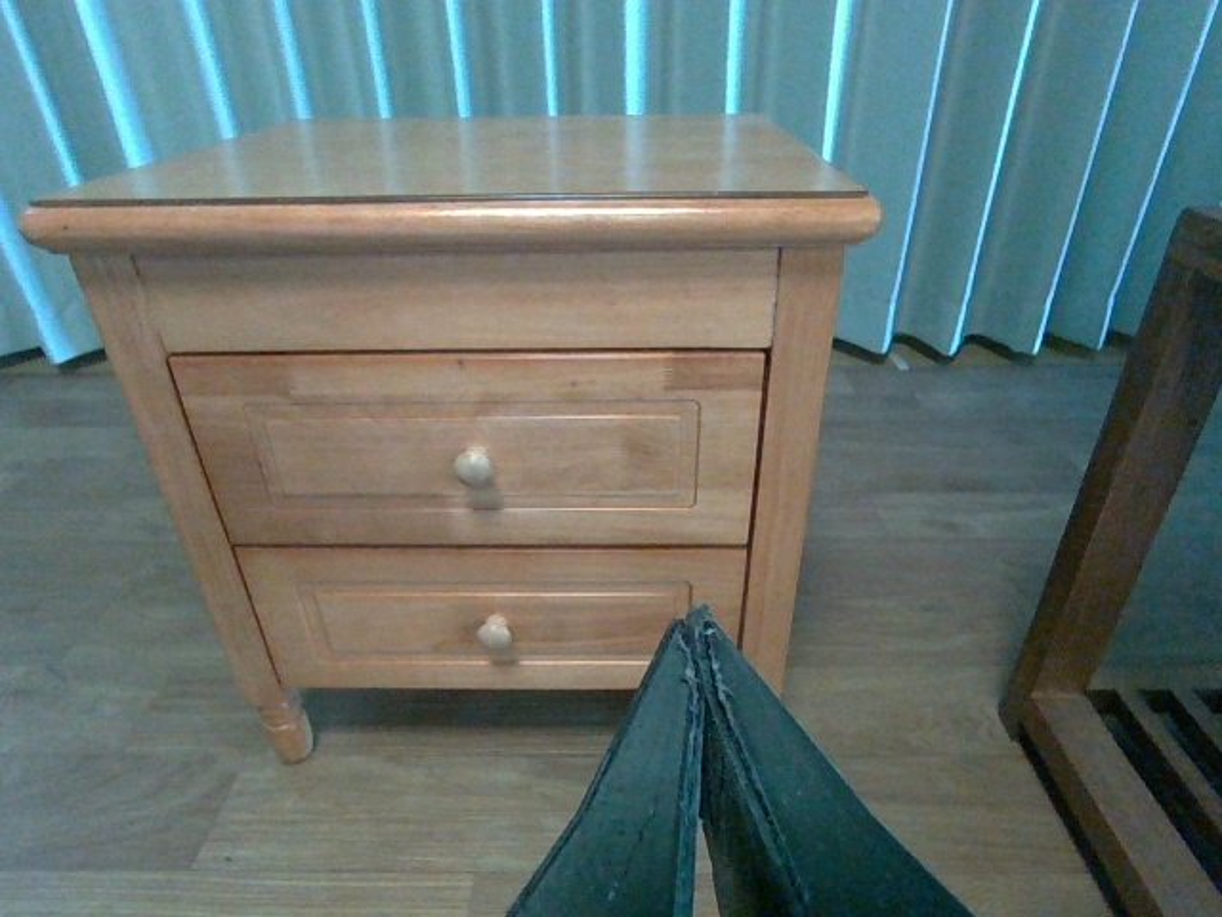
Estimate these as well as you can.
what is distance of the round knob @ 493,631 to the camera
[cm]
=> The z-distance from the camera to the round knob @ 493,631 is 56.5cm.
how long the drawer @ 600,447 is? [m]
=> A ruler laid along the drawer @ 600,447 would read about 0.365m.
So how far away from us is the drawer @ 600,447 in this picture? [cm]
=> From the viewpoint of this photo, the drawer @ 600,447 is 49.5cm away.
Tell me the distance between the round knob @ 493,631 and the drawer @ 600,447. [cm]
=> Taking depth into account, the round knob @ 493,631 and the drawer @ 600,447 are 17.2cm apart.
